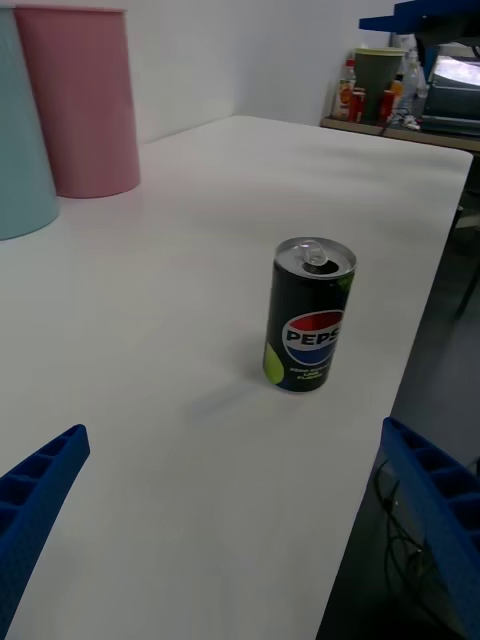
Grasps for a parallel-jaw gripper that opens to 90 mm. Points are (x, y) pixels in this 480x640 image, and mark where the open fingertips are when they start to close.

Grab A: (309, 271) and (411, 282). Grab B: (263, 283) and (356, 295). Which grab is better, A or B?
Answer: B

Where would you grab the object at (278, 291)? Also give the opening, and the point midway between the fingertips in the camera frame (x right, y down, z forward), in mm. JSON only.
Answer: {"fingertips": [[256, 286], [364, 302]], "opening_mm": 74, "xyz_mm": [48, -19, 269]}

